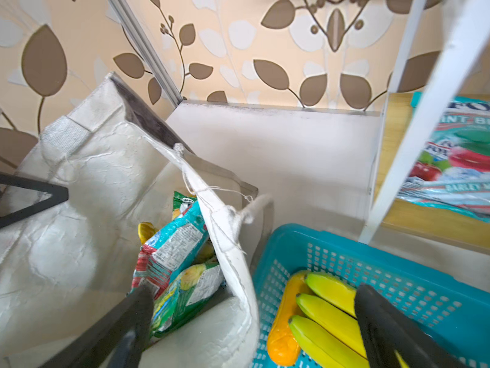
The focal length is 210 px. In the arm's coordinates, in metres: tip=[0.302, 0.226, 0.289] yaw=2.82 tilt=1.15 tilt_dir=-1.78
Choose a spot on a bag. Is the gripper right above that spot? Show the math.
Bag: pixel (42, 275)
Where the gripper would land: (296, 332)
Gap right in the image ≈ -0.276 m
Gap up in the image ≈ 0.051 m
Image right, in the arm's axes = (cos(yaw), sin(yaw)) = (cos(2.82), sin(2.82)) = (-0.949, 0.316)
Image up, in the arm's axes = (-sin(yaw), cos(yaw)) = (-0.316, -0.949)
Move = gap right × image right + gap up × image up = -0.276 × (-0.949, 0.316) + 0.051 × (-0.316, -0.949) = (0.246, -0.136) m
Target = tip + move = (0.302, 0.226) + (0.246, -0.136) = (0.548, 0.090) m
Distance to move = √(0.246² + (-0.136)²) = 0.281 m
Lined up (within 0.02 m)? 0.281 ≥ 0.02, so no
